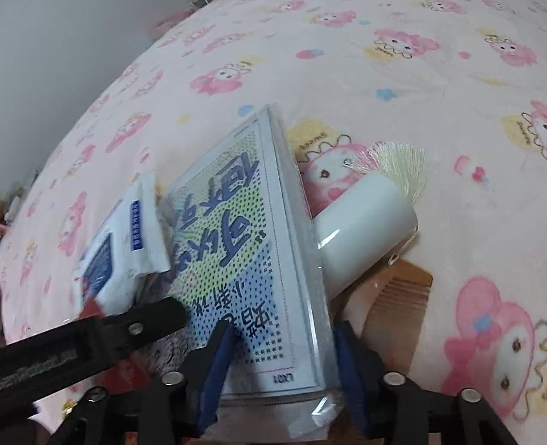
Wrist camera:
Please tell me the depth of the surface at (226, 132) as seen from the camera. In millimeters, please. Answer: 237 mm.
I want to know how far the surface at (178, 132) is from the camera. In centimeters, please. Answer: 26.7 cm.
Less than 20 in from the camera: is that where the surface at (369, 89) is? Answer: Yes.
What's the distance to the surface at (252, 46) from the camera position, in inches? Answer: 13.2 in.
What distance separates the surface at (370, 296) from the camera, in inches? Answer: 5.3 in.
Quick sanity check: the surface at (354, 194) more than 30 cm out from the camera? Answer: No.
